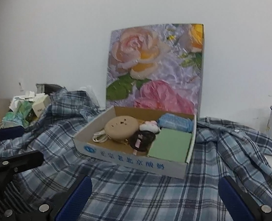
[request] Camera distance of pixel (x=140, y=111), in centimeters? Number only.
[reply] 41.1
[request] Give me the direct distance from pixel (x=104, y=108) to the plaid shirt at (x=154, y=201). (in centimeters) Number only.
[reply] 45.8
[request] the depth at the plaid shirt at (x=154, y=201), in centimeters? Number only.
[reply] 18.6
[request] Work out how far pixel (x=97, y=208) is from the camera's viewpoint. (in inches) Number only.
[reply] 7.0
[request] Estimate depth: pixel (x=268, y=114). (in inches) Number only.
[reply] 13.4
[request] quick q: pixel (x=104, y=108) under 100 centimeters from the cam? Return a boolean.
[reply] True
